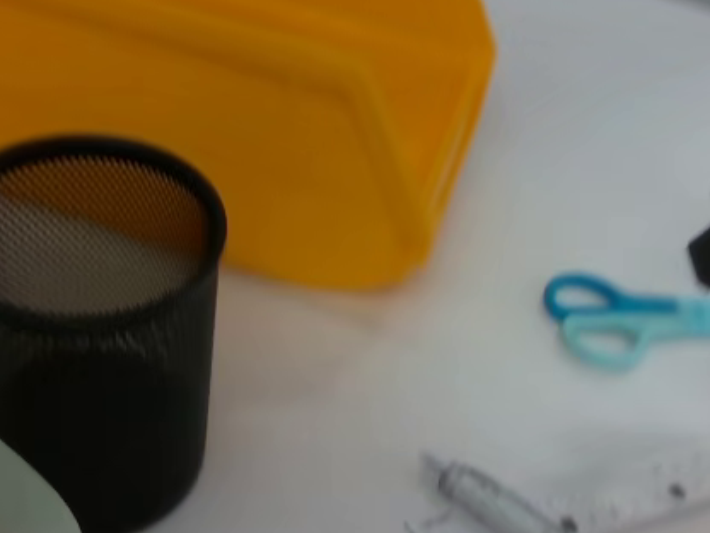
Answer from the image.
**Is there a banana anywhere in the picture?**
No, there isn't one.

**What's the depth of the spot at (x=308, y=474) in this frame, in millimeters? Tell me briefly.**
Its depth is about 368 millimetres.

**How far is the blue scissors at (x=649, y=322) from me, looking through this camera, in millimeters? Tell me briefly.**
441 millimetres.

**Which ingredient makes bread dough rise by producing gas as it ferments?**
Yeast

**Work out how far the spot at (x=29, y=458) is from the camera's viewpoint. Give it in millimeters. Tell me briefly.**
Close to 305 millimetres.

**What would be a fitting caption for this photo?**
A slightly blurry close-up of stationery and containers on a white surface.

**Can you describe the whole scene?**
A black mesh cup stands on a white surface at the left, in front of a large yellow-orange plastic object. Blue scissors lie to the right, with a pen-like object and what looks like a clear ruler near the bottom. The picture is somewhat blurry, and several items are cut off by its edges.

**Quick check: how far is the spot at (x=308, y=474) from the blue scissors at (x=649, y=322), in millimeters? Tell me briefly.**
It comes to 164 millimetres.

